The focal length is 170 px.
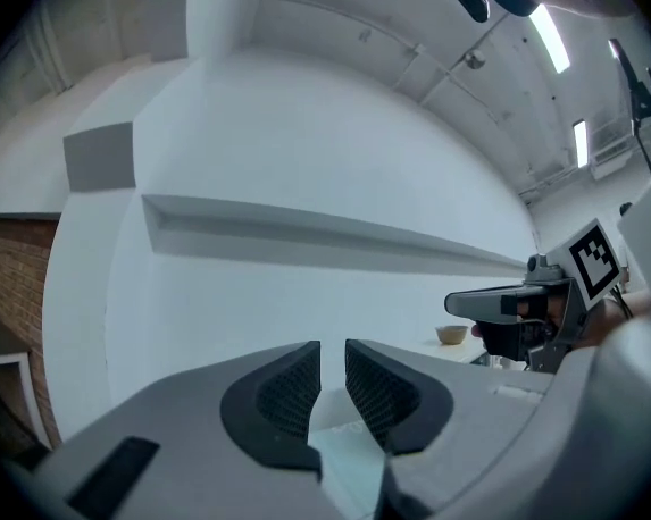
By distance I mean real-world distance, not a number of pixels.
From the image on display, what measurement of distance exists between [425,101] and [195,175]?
2.07 metres

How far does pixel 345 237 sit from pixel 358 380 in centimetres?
66.6

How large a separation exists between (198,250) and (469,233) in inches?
54.08

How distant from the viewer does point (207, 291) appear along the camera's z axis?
524mm

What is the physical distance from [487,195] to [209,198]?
2013 millimetres

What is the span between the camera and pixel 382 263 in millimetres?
758

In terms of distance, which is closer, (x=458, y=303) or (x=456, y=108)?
(x=458, y=303)

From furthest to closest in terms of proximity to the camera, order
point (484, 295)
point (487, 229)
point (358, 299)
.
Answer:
point (487, 229)
point (358, 299)
point (484, 295)

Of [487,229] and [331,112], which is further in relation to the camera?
[487,229]

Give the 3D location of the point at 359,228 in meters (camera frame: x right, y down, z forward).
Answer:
(0.135, -0.124, 0.667)

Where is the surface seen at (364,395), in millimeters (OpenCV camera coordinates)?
(21, 79, 84)

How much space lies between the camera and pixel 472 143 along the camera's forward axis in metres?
1.49

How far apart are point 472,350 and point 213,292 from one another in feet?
2.71

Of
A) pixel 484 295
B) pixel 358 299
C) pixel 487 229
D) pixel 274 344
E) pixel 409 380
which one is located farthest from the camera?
pixel 487 229

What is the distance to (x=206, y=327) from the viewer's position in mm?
495

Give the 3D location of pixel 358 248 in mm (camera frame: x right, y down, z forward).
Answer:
(144, -52, 738)

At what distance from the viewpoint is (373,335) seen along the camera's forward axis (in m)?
0.66

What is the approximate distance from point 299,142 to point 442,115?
1881 millimetres

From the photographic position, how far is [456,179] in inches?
37.59

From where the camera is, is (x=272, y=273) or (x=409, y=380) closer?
(x=409, y=380)

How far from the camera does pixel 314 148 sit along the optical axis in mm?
614

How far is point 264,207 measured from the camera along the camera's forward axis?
0.52 metres

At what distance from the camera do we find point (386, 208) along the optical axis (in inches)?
25.74
